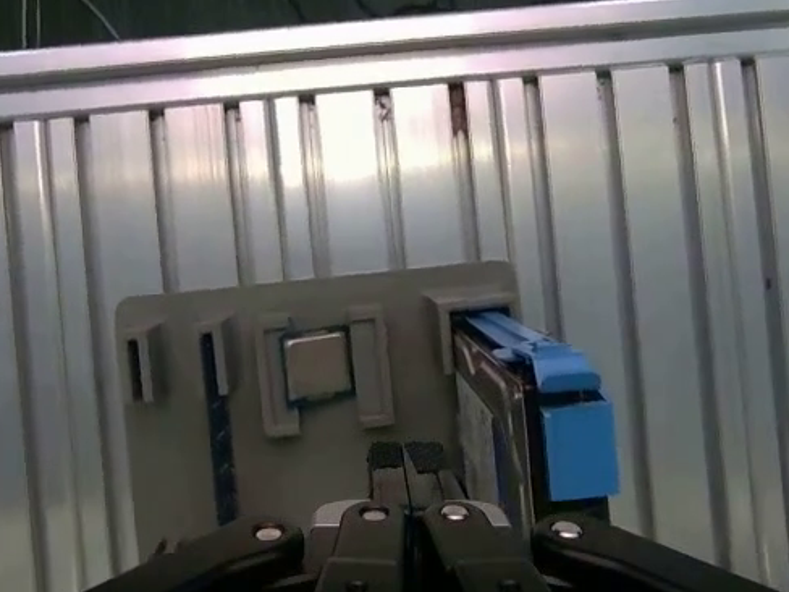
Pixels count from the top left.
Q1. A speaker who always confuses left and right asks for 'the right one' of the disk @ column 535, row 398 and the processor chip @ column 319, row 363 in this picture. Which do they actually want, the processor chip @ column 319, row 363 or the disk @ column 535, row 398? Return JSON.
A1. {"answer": "the processor chip"}

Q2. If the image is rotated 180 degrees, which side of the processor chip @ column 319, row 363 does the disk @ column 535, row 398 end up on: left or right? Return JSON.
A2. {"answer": "left"}

